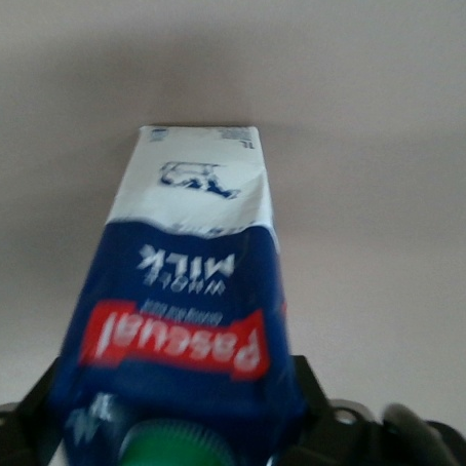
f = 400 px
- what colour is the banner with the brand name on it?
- red with white lettering
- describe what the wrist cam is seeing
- An upside-down blue and white Pascual whole milk carton sits near the black gripper parts, against a plain greyish surface.
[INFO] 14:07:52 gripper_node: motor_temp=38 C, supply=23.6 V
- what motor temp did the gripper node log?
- The gripper node logged a motor temp of 38 C.
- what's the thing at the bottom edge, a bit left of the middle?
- It's a green screw cap.
